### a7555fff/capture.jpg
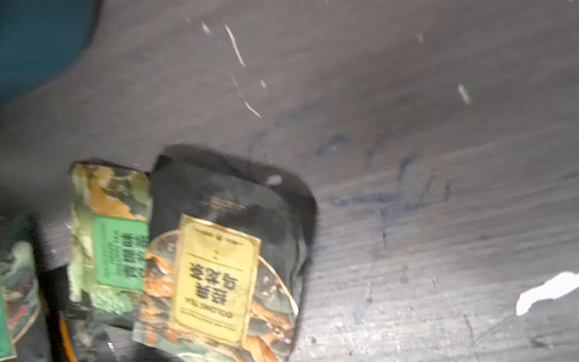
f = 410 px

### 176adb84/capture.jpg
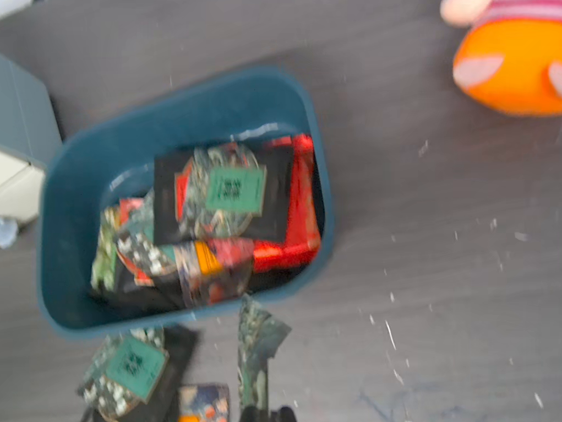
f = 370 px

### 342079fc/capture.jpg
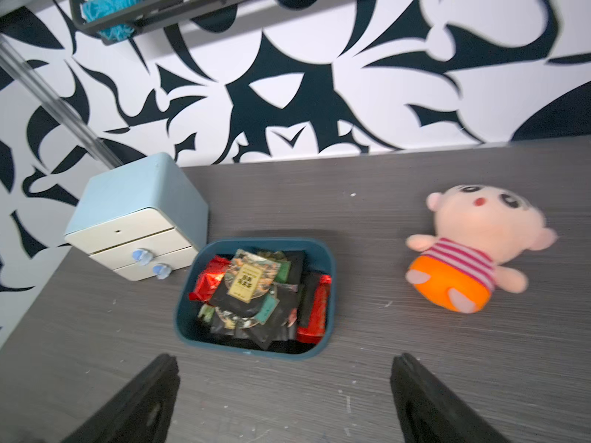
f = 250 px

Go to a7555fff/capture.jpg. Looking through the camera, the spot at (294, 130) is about 170 millimetres away.
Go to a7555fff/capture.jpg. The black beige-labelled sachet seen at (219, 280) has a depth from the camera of 189 millimetres.
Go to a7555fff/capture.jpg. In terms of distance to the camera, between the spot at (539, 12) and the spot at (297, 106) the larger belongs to the spot at (297, 106).
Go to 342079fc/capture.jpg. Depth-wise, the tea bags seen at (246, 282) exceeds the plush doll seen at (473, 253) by 57 millimetres.
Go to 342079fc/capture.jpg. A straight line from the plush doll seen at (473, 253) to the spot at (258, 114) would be 490 millimetres long.
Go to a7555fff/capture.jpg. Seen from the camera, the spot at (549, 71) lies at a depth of 133 millimetres.
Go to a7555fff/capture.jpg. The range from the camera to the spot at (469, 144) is 146 millimetres.
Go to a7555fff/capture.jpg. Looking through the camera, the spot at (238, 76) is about 176 millimetres away.
